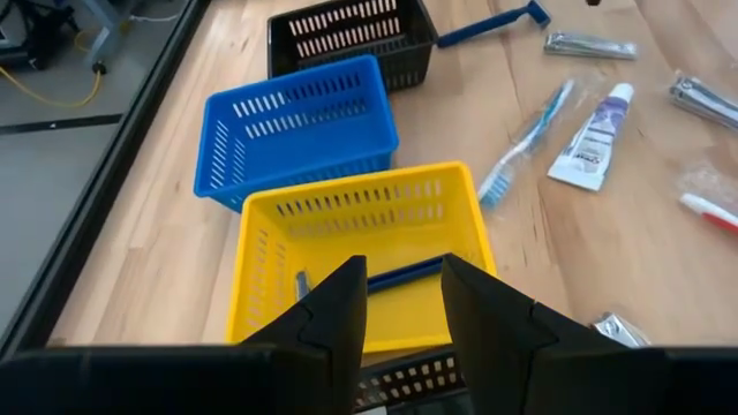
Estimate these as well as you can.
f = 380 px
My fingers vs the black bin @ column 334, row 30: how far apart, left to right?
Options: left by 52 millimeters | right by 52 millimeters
left by 52 millimeters
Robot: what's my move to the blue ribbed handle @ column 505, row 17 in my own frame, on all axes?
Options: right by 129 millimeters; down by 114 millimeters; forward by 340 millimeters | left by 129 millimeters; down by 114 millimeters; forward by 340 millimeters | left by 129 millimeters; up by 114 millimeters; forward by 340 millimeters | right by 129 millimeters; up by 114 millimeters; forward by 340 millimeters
right by 129 millimeters; up by 114 millimeters; forward by 340 millimeters
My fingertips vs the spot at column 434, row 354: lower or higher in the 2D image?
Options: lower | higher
higher
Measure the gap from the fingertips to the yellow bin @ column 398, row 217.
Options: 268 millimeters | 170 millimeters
170 millimeters
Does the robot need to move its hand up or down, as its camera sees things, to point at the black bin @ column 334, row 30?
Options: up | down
up
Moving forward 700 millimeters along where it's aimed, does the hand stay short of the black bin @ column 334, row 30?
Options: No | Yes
No
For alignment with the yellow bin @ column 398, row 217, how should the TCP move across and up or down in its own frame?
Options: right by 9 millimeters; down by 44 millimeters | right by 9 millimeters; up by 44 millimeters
right by 9 millimeters; down by 44 millimeters
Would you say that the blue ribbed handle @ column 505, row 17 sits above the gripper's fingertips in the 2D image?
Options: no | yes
yes
